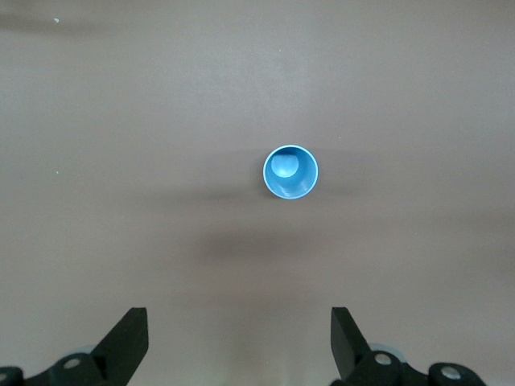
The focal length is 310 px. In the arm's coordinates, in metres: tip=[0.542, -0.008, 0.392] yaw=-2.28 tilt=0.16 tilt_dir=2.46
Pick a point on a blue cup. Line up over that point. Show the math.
Blue cup: at (290, 169)
Spot straight below the gripper: (252, 177)
Error right in the image ~ 0.066 m
Error up in the image ~ 0.014 m
Image right, in the arm's axes = (cos(yaw), sin(yaw)) = (cos(-2.28), sin(-2.28)) = (-0.651, -0.759)
Image up, in the arm's axes = (-sin(yaw), cos(yaw)) = (0.759, -0.651)
Move = error right * image right + error up * image up = 0.066 * (-0.651, -0.759) + 0.014 * (0.759, -0.651) = (-0.032, -0.059) m
New position = tip + move = (0.542, -0.008) + (-0.032, -0.059) = (0.510, -0.067) m
Distance to move = sqrt((-0.032)**2 + (-0.059)**2) = 0.067 m
Lined up already (within 0.02 m)? 0.067 >= 0.02, so no
